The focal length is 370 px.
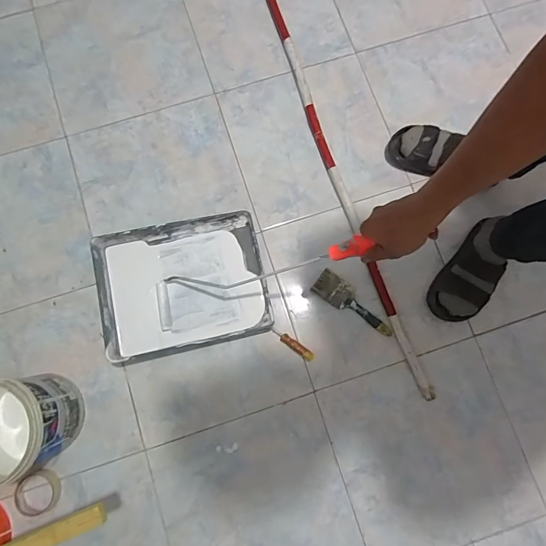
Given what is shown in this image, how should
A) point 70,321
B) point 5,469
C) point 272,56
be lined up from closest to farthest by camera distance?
1. point 5,469
2. point 70,321
3. point 272,56

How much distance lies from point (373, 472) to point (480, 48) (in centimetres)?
108.1

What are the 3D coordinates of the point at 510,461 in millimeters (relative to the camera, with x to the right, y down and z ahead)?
(512, 405, 804)

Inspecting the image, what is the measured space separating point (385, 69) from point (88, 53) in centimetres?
77.0

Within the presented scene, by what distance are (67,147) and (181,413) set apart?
70.9 centimetres

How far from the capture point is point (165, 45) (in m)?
0.983

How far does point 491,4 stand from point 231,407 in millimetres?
1242

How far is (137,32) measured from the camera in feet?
3.247

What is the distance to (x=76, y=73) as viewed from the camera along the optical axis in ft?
3.158

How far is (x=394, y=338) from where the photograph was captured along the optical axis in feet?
2.756

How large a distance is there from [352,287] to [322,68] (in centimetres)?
57.3

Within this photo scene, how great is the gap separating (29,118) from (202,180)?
0.467 meters

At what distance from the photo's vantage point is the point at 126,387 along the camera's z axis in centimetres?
83.6

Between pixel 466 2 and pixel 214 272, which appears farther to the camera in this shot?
pixel 466 2

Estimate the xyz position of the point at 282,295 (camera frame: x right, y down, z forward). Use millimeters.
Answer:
(21, 52, 864)

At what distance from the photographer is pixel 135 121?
946 mm

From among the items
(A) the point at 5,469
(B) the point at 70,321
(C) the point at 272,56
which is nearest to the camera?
(A) the point at 5,469

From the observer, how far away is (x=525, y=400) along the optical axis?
836 mm

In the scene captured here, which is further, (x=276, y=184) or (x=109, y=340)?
(x=276, y=184)

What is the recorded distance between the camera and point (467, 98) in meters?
0.960

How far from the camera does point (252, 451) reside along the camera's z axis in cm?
80.7

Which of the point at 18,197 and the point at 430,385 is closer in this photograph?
the point at 430,385

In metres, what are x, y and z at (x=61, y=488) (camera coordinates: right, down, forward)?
(-0.446, 0.454, 0.788)
